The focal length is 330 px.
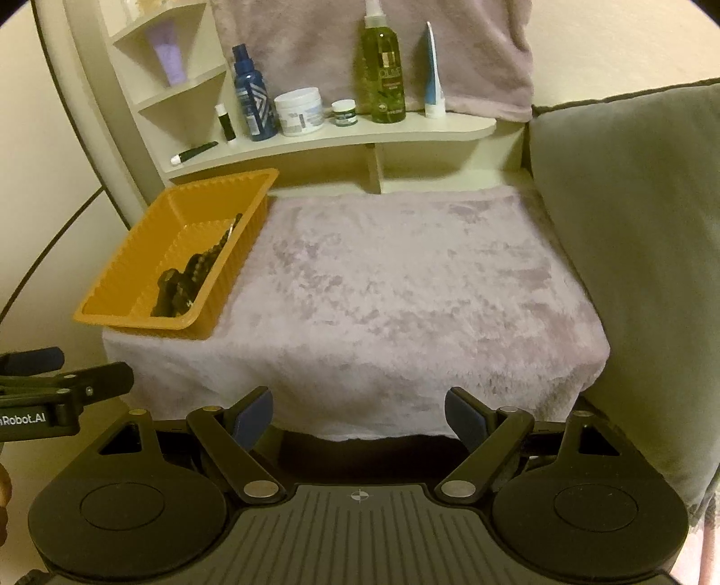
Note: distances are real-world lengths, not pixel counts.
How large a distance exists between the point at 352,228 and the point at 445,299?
0.508 ft

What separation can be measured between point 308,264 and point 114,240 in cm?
49.0

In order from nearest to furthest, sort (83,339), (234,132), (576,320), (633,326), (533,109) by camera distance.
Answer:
(633,326), (576,320), (533,109), (234,132), (83,339)

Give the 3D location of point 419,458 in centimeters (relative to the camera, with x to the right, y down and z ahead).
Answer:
(15.7, 37.4, 78.8)

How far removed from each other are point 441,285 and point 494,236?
103 mm

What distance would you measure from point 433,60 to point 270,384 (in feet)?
1.383

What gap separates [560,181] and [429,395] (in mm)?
280

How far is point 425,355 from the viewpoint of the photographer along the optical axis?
28.2 cm

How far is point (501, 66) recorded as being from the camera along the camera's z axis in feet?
1.078

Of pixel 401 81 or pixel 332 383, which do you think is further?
pixel 401 81

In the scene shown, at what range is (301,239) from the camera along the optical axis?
403 millimetres

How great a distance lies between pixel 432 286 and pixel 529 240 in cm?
14.0

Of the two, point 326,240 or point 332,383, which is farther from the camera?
point 326,240

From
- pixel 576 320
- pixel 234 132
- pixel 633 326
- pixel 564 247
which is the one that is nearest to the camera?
pixel 633 326

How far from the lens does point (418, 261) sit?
353 mm

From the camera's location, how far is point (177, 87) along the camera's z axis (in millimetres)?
329

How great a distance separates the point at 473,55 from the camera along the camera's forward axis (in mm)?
327

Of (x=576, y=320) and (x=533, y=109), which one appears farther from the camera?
(x=533, y=109)

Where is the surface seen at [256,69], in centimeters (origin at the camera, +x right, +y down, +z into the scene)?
(-14.4, -34.2, 37.4)

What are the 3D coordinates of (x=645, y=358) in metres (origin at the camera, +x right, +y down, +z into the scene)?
(0.255, 0.042, 0.214)

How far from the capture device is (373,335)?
0.989 feet

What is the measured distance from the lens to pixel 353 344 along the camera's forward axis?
299 mm

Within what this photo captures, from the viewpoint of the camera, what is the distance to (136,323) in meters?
0.277
